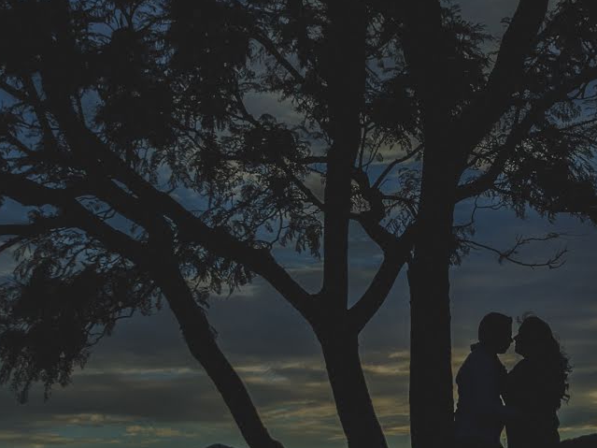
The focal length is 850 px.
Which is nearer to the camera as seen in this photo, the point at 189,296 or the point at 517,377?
the point at 517,377

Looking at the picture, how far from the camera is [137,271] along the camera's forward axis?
14551mm

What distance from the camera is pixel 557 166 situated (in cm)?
1483

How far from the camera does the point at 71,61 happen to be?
12.0 metres

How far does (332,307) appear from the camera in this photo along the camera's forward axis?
40.6ft

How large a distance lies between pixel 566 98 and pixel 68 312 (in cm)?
880

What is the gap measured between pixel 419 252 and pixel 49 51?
5813mm

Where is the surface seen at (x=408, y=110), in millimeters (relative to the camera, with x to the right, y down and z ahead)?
(1774, -1820, 13647)

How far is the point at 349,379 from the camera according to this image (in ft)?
40.0

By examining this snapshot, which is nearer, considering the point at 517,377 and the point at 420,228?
the point at 517,377

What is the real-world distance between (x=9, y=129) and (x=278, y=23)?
4.71 m

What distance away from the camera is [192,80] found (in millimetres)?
13204

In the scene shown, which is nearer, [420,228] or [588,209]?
[420,228]

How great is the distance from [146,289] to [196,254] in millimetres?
1071

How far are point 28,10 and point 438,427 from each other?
25.9ft

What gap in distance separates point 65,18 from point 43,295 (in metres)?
4.85

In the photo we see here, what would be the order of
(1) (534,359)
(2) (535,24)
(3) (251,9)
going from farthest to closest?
(3) (251,9) → (2) (535,24) → (1) (534,359)

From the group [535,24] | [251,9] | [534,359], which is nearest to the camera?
[534,359]

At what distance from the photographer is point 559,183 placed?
14.8m

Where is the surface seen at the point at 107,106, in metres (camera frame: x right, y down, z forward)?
(-2.83, -1.75, 12.56)

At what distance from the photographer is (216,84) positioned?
13549 millimetres

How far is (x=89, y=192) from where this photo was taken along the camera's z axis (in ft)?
41.9

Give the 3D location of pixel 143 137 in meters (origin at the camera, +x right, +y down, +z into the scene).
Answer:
(-2.39, -1.34, 13.03)
